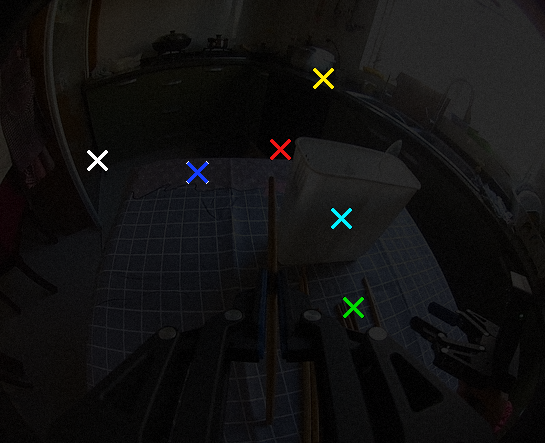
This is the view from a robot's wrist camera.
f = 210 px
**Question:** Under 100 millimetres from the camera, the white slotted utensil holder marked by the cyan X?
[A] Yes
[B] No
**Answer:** [B] No

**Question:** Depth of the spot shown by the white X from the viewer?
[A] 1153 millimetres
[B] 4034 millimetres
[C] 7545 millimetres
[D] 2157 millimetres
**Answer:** [A] 1153 millimetres

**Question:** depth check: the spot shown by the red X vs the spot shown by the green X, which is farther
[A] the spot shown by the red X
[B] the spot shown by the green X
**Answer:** [A] the spot shown by the red X

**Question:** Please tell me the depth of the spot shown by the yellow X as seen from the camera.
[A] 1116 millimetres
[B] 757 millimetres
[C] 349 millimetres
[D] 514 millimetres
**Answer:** [A] 1116 millimetres

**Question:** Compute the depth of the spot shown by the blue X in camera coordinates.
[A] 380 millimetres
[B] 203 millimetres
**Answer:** [A] 380 millimetres

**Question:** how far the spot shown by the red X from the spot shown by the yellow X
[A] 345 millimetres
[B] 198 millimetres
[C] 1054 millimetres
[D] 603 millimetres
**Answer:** [D] 603 millimetres

